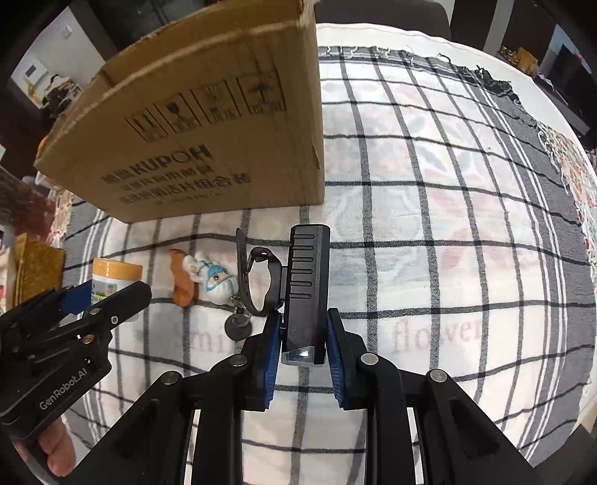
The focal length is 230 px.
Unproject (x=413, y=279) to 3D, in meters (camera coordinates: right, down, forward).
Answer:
(0.088, 0.018, 0.165)

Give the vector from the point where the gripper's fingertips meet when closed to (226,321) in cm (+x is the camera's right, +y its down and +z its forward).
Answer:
(-6.0, 1.4, 3.9)

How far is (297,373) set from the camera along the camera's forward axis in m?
0.16

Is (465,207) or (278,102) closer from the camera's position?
(278,102)

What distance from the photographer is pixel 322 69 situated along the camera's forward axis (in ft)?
0.82

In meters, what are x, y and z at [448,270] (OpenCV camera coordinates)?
(0.121, 0.011, 0.163)

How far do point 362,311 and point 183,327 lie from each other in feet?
0.49

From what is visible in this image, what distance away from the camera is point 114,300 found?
0.10 metres

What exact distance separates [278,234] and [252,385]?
13.5 centimetres

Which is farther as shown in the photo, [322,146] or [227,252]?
[227,252]

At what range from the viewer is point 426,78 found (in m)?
0.23

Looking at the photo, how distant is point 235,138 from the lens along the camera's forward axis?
0.10 m

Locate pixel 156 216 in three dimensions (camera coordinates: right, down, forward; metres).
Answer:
(-0.150, -0.042, 0.201)

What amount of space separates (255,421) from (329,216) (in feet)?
0.59

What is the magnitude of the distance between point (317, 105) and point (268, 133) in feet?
0.09

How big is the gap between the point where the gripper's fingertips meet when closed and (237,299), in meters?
0.07

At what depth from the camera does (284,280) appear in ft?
0.36

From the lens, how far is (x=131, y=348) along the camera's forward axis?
176mm

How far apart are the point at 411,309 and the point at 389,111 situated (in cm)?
21.7

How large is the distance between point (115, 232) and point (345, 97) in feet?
1.08

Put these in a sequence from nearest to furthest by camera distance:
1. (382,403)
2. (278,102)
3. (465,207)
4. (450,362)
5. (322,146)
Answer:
(382,403) < (278,102) < (322,146) < (450,362) < (465,207)

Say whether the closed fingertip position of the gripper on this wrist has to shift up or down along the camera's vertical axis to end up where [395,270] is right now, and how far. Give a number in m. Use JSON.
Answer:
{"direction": "up", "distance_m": 0.026}

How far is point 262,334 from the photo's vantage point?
0.09m

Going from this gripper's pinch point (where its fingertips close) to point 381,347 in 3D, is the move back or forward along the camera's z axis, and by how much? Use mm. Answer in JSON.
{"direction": "forward", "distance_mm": 26}

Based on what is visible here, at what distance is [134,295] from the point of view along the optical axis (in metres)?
0.11

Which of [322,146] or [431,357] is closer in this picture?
[322,146]

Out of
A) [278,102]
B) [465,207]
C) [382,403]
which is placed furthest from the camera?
[465,207]
